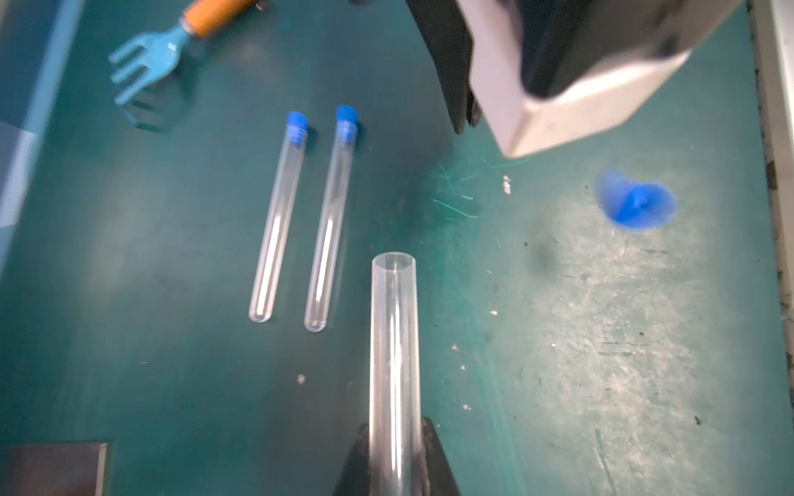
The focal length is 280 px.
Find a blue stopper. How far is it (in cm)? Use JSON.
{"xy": [641, 205], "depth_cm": 15.5}
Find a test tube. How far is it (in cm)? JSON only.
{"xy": [293, 147], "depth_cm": 22.5}
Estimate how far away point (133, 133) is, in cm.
29.1
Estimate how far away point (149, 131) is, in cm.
28.4
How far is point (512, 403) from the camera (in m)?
0.156
